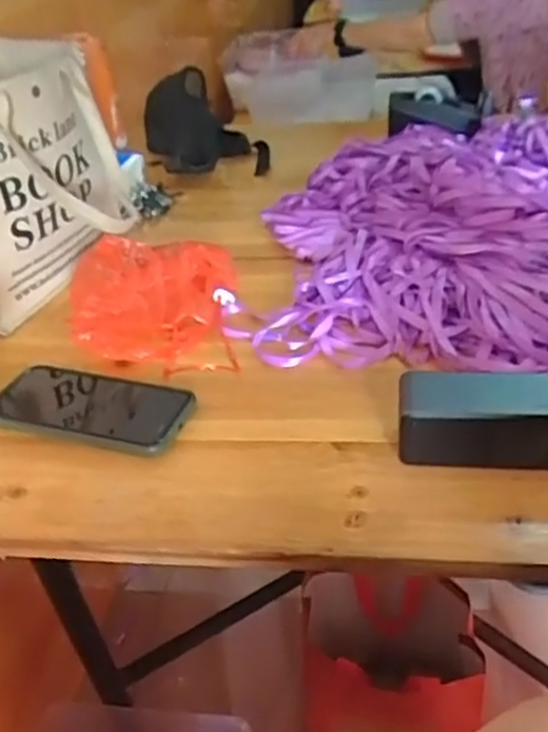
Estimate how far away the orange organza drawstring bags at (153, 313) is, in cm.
65.7
